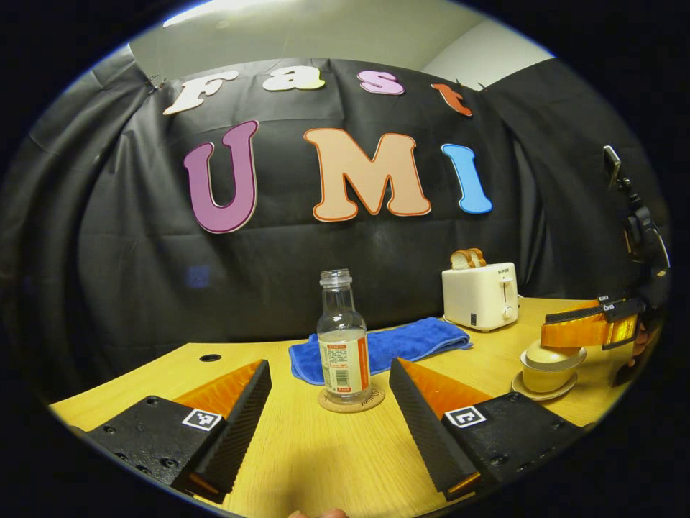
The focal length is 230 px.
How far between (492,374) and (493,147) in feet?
2.911

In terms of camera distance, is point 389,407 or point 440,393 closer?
point 440,393

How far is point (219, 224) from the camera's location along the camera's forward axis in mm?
498

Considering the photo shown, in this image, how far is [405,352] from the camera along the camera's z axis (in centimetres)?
37.1

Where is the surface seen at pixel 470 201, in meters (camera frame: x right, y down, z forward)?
(0.406, -0.209, 0.643)

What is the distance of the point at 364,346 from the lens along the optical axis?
0.244 metres

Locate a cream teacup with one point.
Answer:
[545,378]

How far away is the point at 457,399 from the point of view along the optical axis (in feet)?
0.273

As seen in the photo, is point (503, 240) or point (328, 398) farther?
point (503, 240)

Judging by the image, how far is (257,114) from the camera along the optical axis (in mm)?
533

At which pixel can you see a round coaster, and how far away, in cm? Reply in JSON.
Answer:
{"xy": [351, 400], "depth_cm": 23.8}

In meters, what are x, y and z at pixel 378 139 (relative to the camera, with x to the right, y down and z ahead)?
(0.106, -0.403, 0.599)

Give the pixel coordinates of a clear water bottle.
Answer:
[342, 338]

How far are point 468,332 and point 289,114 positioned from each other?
2.714ft

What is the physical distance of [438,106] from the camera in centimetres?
66.0

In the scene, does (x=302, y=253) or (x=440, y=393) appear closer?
(x=440, y=393)

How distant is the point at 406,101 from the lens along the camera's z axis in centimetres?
64.3

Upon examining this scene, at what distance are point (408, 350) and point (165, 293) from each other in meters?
0.611

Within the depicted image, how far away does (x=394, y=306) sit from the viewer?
0.600 meters

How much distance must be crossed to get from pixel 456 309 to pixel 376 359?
30.0 centimetres
